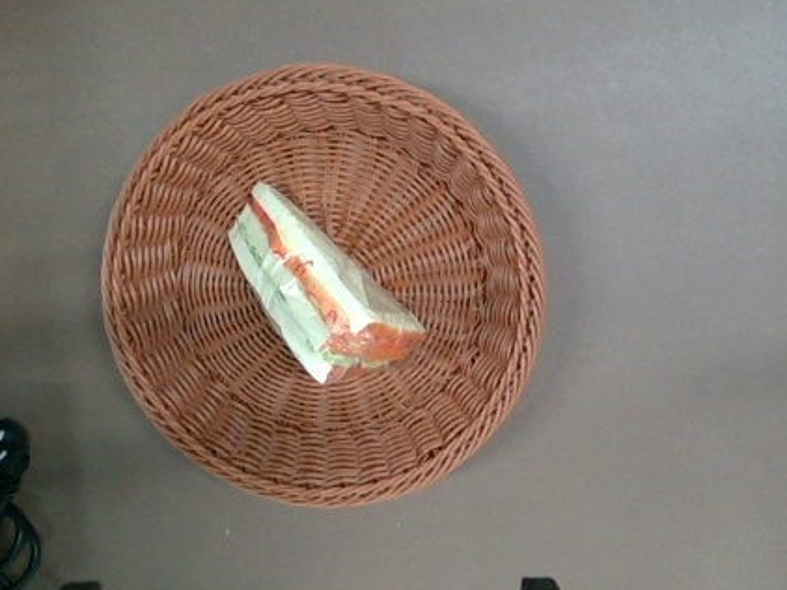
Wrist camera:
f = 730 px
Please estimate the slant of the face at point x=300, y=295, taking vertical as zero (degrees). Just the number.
52
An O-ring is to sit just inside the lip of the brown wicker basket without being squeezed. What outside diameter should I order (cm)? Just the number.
27.4
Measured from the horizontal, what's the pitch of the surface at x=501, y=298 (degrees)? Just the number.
61
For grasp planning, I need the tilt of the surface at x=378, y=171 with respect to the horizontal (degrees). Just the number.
6
